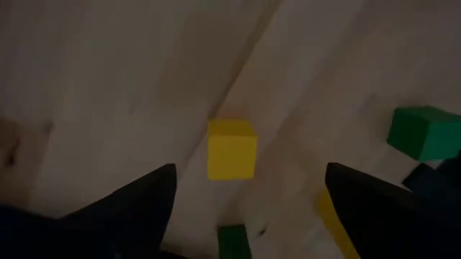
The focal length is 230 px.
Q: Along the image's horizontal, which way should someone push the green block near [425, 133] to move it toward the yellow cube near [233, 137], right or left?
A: left
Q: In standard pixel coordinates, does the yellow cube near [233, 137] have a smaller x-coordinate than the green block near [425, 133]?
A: yes
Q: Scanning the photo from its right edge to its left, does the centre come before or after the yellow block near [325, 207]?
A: after
